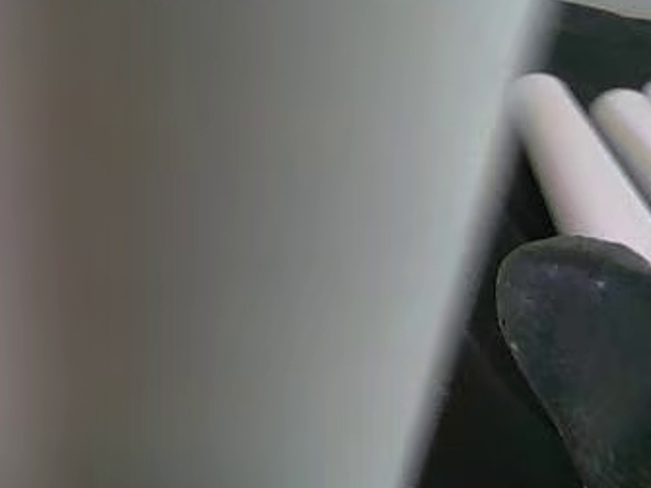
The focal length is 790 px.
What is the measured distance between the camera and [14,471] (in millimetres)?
58

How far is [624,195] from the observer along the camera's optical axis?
295 mm

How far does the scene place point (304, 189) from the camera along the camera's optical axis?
0.171 feet

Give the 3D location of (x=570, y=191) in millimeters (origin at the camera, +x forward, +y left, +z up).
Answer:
(300, -88, 20)

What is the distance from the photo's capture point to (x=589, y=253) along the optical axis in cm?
9.0

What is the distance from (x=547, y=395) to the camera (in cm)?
9.5

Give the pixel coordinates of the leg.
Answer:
[179,203]

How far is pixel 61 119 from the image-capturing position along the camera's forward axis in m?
0.048

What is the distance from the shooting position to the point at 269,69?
47 millimetres

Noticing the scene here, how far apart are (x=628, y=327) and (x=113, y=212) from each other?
0.174 feet

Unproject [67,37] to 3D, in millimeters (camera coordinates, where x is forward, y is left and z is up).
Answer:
(45, 16, 13)

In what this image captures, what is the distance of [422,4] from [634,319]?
4.4 centimetres

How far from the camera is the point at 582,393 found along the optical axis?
8.6 cm

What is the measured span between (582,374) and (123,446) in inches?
2.02
